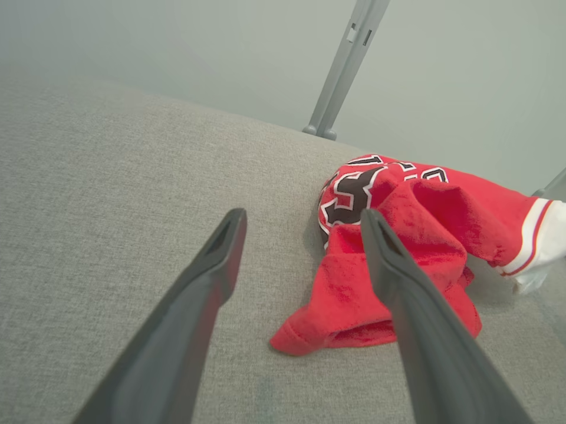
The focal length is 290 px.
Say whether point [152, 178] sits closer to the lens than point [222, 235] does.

no

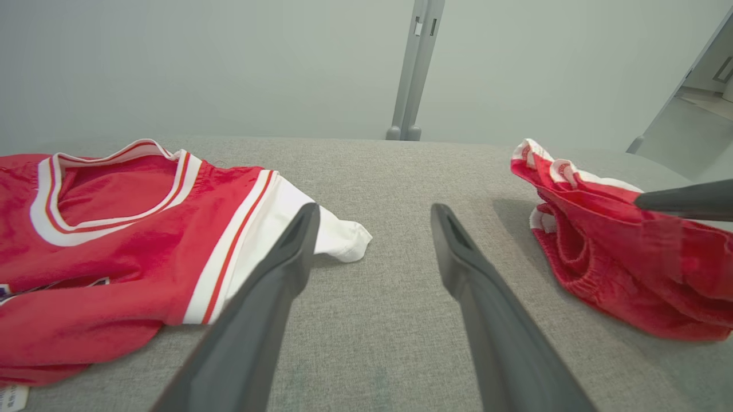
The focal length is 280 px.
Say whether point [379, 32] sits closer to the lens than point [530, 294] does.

no

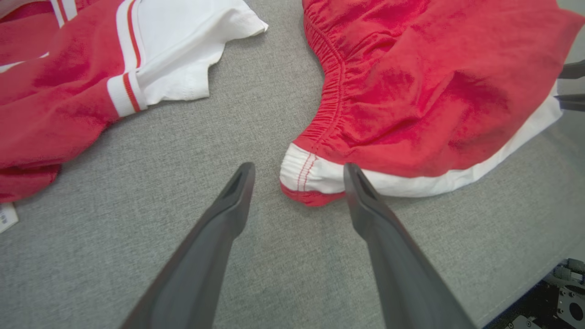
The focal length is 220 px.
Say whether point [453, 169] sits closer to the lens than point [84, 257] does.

no

